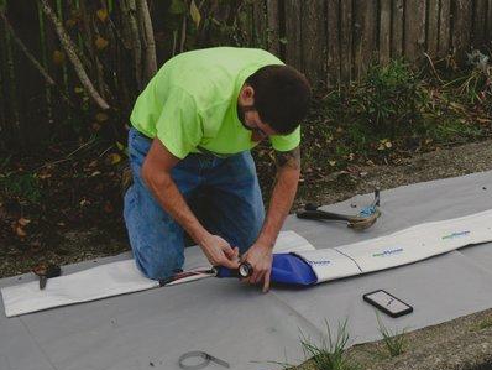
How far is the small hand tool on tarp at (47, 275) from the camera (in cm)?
458.2
